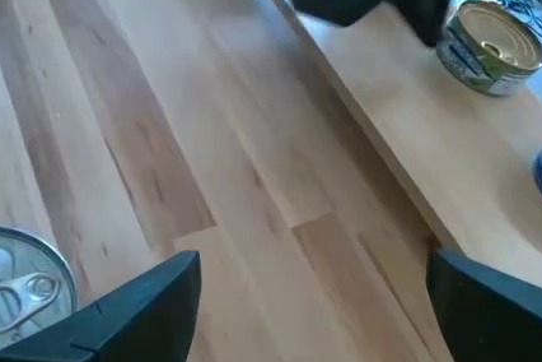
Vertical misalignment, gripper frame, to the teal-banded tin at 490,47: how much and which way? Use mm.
up by 51 mm
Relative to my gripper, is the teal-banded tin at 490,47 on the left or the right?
right
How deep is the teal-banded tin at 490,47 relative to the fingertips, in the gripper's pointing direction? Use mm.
256 mm
